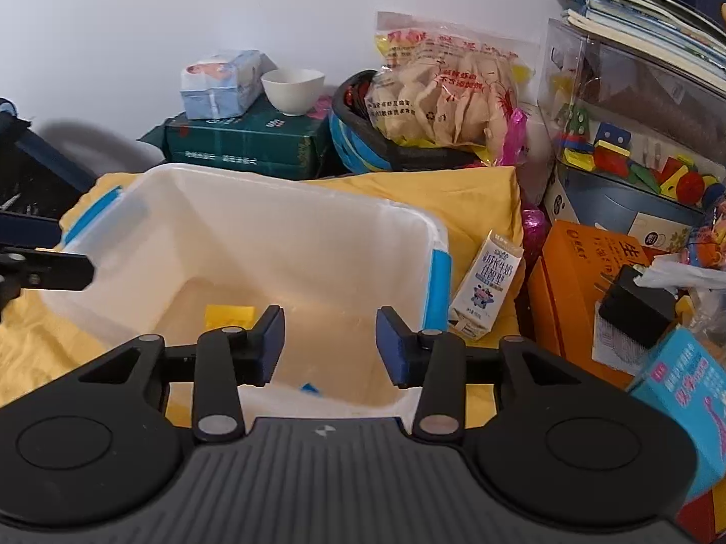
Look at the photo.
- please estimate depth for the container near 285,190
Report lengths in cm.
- 31.1 cm
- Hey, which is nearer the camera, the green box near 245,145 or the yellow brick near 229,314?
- the yellow brick
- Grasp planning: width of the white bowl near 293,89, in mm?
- 93 mm
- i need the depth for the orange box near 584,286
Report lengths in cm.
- 29.3 cm
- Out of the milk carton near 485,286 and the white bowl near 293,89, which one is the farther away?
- the white bowl
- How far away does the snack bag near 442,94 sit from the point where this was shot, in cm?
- 46.5 cm
